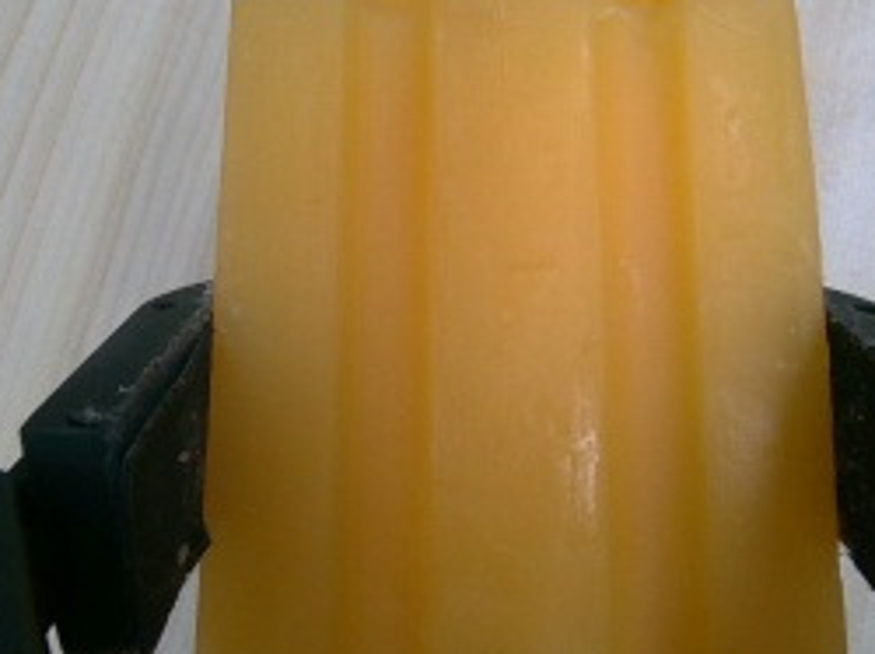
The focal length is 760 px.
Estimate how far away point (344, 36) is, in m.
0.085
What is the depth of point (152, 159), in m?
0.225
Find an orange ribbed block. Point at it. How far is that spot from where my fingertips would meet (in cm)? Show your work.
Where the fingertips would meet: at (502, 330), depth: about 11.4 cm
Orange ribbed block: at (523, 480), depth: about 7.5 cm
Ahead = object depth - fingertip depth = 7.5 - 11.4 = -3.9 cm
Right of the fingertips: about -0.1 cm
Down from the fingertips: about 1.2 cm
Distance = sqrt(ahead^2 + right^2 + down^2) = sqrt((-3.9)^2 + (-0.1)^2 + 1.2^2) = 4.1 cm
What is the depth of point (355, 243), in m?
0.081
